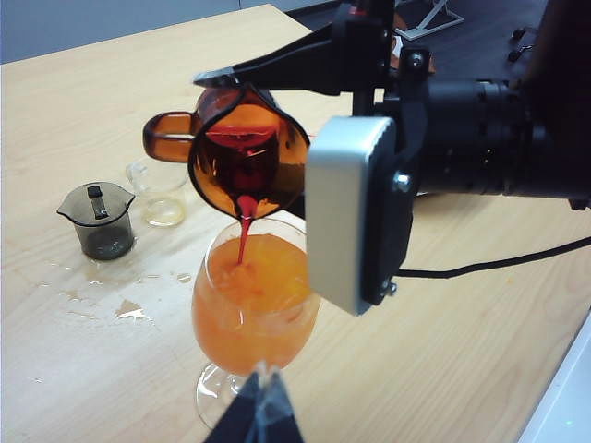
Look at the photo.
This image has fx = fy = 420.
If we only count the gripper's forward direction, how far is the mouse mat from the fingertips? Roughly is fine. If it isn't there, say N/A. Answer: N/A
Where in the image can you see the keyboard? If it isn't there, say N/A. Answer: N/A
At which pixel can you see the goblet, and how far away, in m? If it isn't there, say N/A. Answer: (251, 300), 0.22 m
